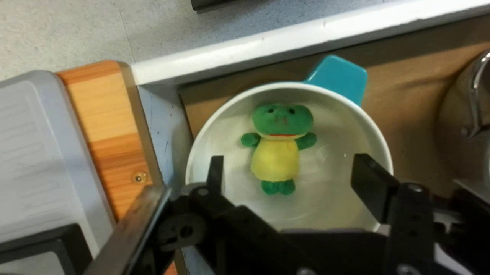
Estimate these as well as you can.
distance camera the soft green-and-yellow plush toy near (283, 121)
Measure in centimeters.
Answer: The camera is 18.2 cm from the soft green-and-yellow plush toy near (283, 121).
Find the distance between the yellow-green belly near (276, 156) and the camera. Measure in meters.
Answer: About 0.195 m.
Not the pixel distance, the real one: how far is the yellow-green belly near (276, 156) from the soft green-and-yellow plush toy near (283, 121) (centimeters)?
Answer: Approximately 2.7 cm.
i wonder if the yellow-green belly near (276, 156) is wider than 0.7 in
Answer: Yes
